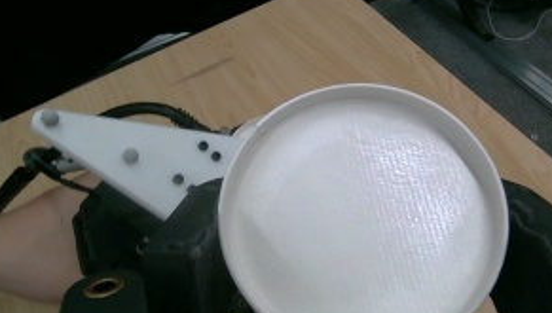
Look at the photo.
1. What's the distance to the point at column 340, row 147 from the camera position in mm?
84mm
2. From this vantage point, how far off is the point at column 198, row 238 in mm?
72mm
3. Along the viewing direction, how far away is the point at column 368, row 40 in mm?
537mm
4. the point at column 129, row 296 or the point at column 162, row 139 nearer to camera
the point at column 129, row 296
